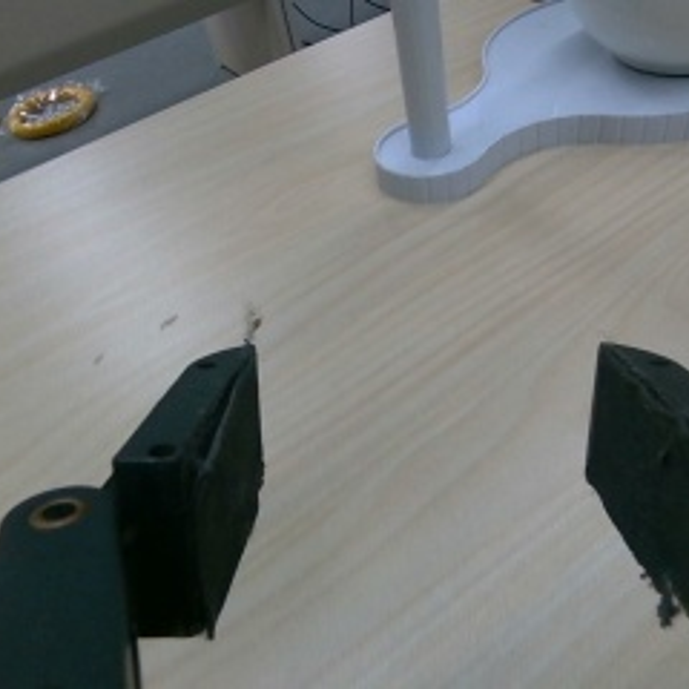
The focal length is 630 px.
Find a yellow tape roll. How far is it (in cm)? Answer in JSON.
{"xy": [55, 110], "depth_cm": 185.9}
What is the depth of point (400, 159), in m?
0.317
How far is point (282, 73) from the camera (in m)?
0.457
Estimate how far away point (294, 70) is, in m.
0.460
